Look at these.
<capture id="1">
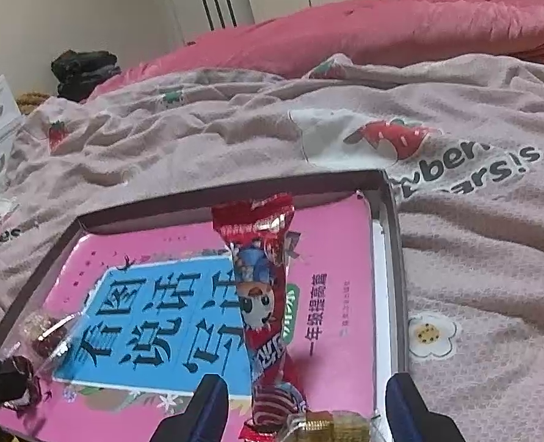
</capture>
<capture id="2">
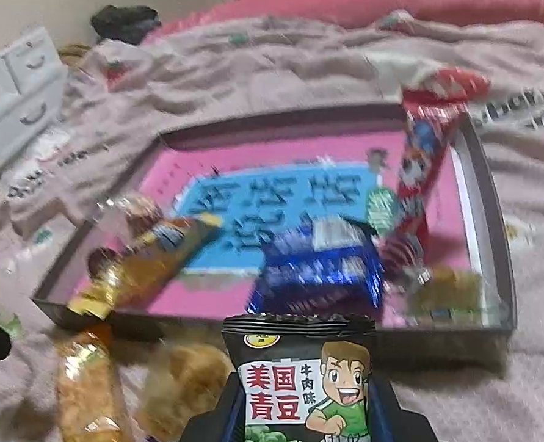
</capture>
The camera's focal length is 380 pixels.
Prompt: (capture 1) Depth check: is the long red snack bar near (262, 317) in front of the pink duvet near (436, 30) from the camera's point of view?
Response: yep

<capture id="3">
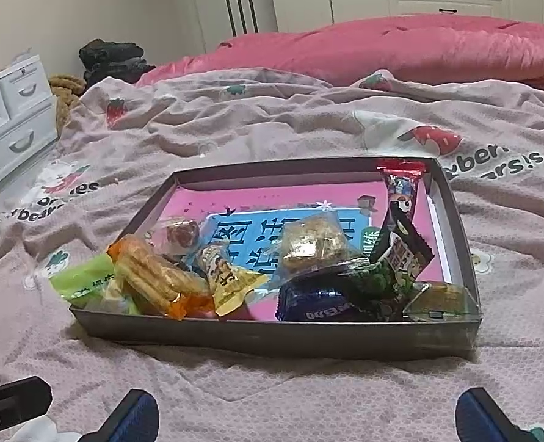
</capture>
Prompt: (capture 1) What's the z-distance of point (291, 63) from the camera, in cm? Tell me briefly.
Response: 61.9 centimeters, roughly.

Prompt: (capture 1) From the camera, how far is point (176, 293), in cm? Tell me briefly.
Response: 26.0 centimeters, roughly.

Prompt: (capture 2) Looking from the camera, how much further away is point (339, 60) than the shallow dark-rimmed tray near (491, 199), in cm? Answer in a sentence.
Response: Point (339, 60) is 23.4 centimeters farther back.

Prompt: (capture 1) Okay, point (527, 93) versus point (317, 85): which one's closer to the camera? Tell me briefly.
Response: Looks like point (527, 93).

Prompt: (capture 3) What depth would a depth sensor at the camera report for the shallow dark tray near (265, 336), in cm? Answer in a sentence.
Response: The depth is 22.9 centimeters.

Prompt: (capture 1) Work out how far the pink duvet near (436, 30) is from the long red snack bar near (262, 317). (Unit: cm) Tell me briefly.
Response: ~65.4 centimeters

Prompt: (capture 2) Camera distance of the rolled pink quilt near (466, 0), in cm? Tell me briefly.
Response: Close to 54.9 centimeters.

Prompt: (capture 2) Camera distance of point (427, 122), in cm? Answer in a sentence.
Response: It's about 18.0 centimeters away.

